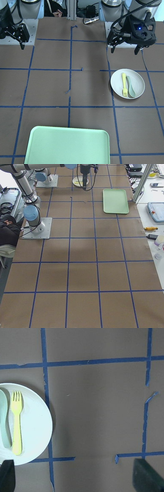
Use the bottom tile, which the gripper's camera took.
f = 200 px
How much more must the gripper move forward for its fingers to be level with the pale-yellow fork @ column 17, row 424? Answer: 12.3 in.
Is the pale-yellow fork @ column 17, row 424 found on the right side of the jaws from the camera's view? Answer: No.
